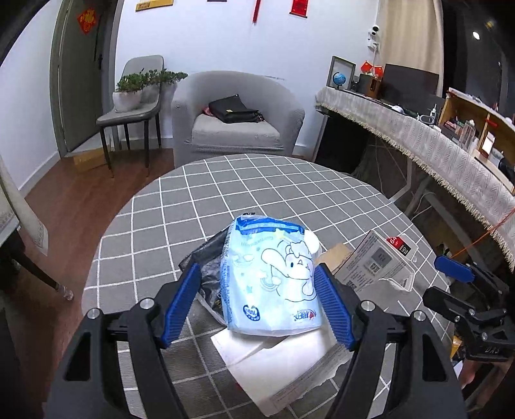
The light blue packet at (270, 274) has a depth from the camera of 10.3 cm.
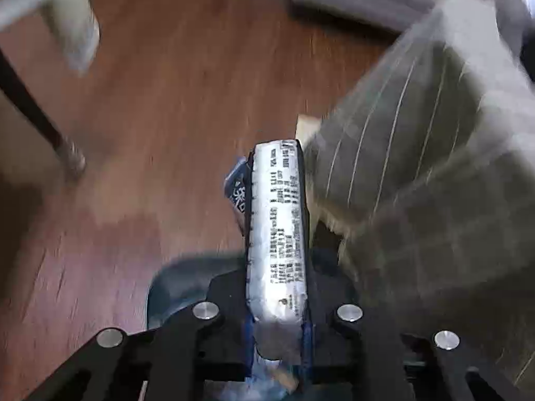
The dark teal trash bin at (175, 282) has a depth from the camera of 30.5 cm.
